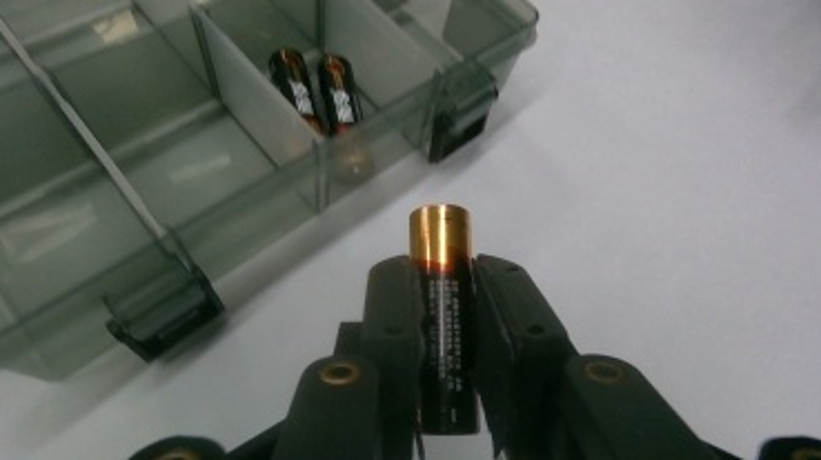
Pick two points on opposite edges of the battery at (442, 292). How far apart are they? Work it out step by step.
True size ≈ 4.5 cm
Edge pixels: (438, 205), (450, 433)
Size in the image = √((450 − 438)² + (433 − 205)²) = 228 px
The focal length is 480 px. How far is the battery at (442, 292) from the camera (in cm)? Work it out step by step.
Distance = focal length × true size ÷ size in the image = 480 × 4.5 ÷ 228 = 9.5 cm
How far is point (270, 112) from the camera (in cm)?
15.0
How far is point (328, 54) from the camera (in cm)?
19.9
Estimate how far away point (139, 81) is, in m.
0.15
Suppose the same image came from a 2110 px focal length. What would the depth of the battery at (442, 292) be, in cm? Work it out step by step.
Distance = focal length × true size ÷ size in the image = 2110 × 4.5 ÷ 228 = 41.6 cm
